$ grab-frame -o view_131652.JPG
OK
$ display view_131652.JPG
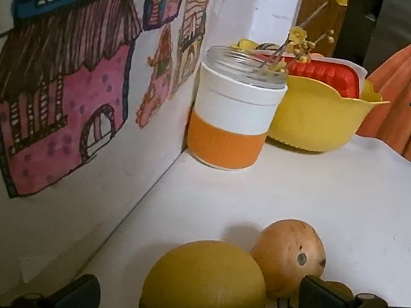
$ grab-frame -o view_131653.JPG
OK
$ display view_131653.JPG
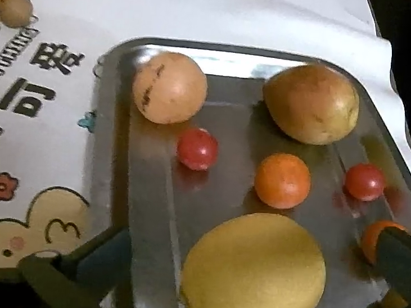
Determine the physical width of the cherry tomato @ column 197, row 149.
1.0 inches.

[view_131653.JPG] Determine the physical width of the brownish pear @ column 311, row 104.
2.3 inches.

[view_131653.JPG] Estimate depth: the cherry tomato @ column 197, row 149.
9.4 inches.

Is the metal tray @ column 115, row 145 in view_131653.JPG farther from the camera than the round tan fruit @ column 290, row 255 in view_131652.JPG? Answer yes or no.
Yes.

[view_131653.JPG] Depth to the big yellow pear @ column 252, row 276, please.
6.2 inches.

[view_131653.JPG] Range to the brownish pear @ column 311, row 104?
10.3 inches.

